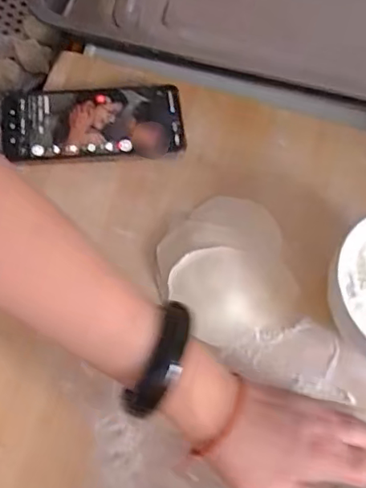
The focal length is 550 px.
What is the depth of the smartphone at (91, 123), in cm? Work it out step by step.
Edge pixels: (0, 129), (182, 120)
Real size parallel to the image plane ≈ 16.7 cm
Size in the image = √((182 − 0)² + (129 − 120)²) = 182 px
Distance = focal length × real size / size in the image = 550 × 16.7 / 182 = 50.5 cm
